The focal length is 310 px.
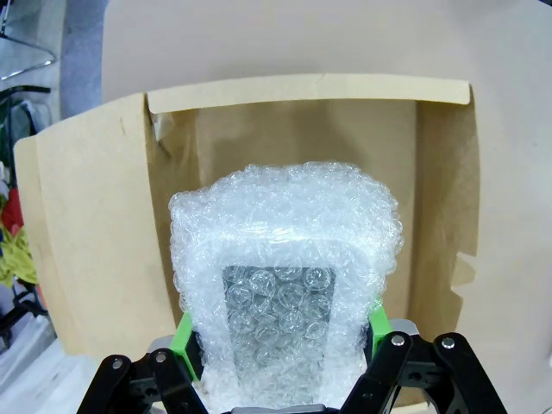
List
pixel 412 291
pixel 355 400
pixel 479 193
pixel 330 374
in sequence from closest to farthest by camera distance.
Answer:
pixel 355 400 → pixel 330 374 → pixel 479 193 → pixel 412 291

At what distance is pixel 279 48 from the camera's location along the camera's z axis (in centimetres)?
22.4

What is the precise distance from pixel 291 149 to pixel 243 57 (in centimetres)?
8.4

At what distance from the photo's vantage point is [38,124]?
3.223ft

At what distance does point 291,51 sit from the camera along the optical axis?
22.4 centimetres

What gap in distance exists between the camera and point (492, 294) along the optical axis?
0.265m

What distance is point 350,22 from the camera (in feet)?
0.708

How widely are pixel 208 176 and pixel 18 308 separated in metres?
1.670

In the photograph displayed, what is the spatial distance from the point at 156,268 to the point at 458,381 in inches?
6.62

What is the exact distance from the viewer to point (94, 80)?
41.58 inches

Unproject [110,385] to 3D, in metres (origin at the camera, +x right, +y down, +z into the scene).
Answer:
(-0.053, 0.055, 0.078)

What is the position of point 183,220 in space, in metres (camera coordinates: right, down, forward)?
(-0.033, 0.003, 0.104)

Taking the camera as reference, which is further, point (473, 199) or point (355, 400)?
point (473, 199)

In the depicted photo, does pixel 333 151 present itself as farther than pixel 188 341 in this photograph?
Yes

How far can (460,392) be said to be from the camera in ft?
0.224

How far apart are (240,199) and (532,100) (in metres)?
0.298

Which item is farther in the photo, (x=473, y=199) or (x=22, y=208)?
(x=22, y=208)

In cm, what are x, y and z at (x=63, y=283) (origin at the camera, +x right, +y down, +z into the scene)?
(-20.5, 6.8, 24.4)

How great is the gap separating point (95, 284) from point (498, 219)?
0.354m

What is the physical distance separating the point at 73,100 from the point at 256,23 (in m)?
1.255

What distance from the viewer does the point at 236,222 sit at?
0.329ft

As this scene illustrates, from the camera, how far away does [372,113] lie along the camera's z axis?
231 millimetres

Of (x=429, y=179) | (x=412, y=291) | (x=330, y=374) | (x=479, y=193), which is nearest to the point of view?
(x=330, y=374)
